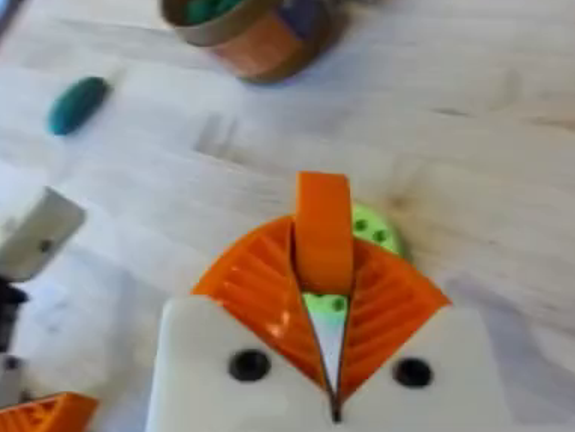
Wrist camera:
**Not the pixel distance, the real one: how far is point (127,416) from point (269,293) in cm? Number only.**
35.8

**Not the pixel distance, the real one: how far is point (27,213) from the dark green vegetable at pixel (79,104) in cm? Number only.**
37.8

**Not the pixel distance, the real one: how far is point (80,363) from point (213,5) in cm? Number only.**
35.4

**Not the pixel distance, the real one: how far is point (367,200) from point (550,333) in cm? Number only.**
16.6

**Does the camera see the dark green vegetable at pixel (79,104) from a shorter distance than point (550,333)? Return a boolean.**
false

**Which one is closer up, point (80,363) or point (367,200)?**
point (367,200)

